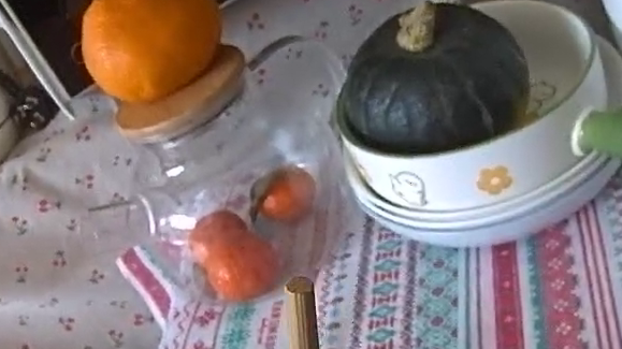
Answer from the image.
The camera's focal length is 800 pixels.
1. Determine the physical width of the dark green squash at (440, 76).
About 0.105 meters.
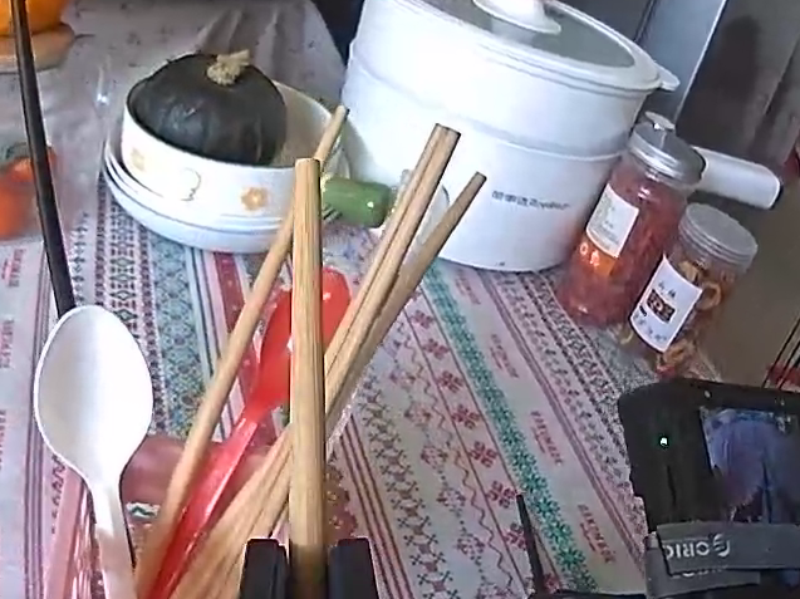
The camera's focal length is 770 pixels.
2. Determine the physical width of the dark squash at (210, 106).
About 0.104 meters.
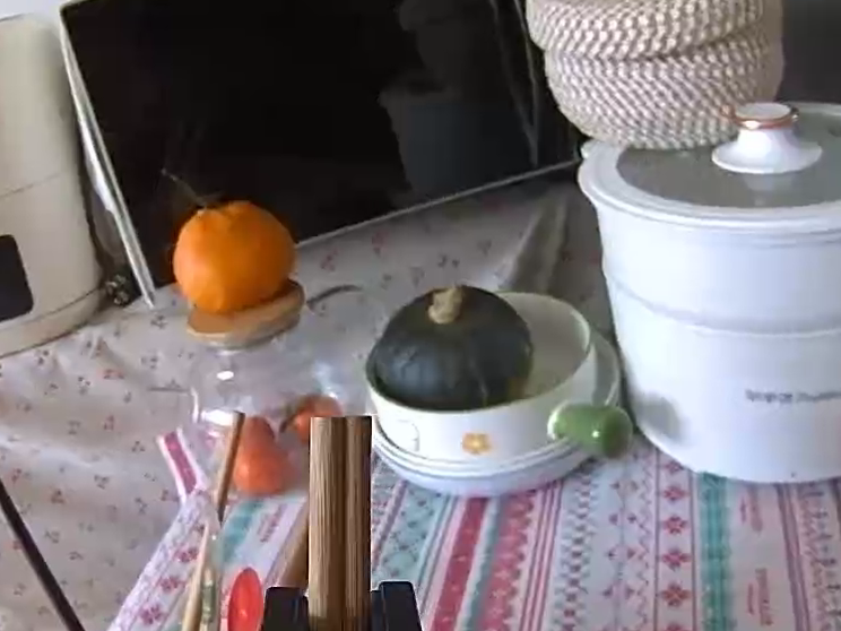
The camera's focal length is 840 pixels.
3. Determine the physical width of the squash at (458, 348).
About 0.104 meters.
